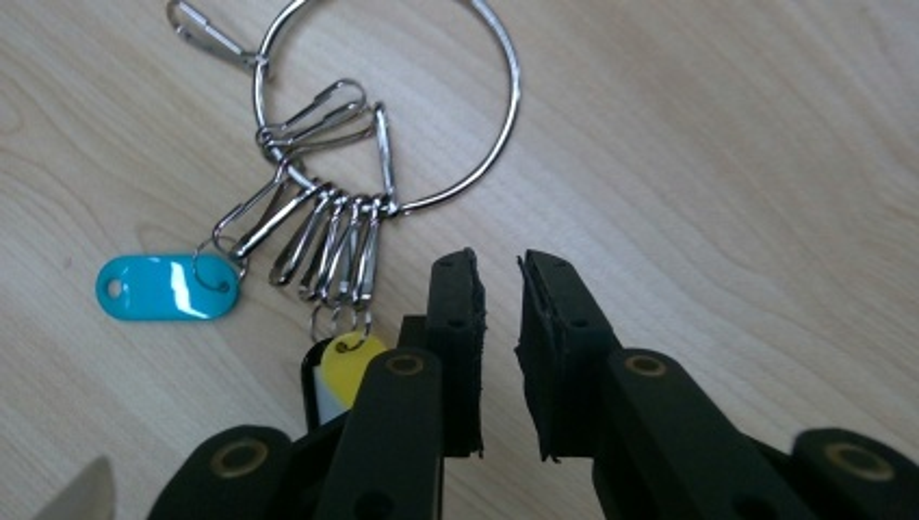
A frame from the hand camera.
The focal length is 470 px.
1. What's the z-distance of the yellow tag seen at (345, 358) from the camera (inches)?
About 5.8 in
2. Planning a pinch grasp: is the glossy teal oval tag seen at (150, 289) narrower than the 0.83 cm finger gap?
No
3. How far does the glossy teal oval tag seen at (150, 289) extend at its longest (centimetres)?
About 4.5 cm
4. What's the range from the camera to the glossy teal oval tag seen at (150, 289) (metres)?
About 0.150 m
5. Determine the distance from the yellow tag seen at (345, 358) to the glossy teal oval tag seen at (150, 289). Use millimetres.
About 67 mm
